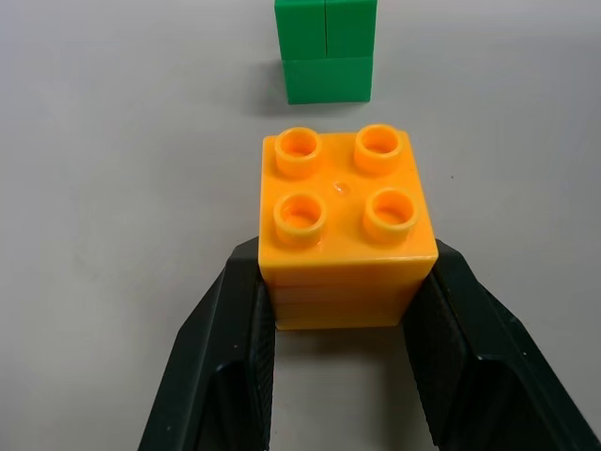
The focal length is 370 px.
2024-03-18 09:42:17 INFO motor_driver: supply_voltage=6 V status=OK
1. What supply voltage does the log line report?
6 V
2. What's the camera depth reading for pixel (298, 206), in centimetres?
Roughly 7.2 centimeters
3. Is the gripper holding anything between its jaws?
Yes, it is.
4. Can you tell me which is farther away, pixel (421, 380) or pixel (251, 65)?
Pixel (251, 65)
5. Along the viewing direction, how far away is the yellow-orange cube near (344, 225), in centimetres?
Roughly 7.2 centimeters
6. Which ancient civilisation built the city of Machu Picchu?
The Inca
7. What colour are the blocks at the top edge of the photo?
The blocks at the top edge are green.
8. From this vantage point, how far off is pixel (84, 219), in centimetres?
Roughly 11.3 centimeters
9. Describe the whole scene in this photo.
Two black gripper jaws hold an orange toy brick with four round studs on top. Beyond it, some green blocks sit at the top edge of the view. The surface below is plain and light grey.
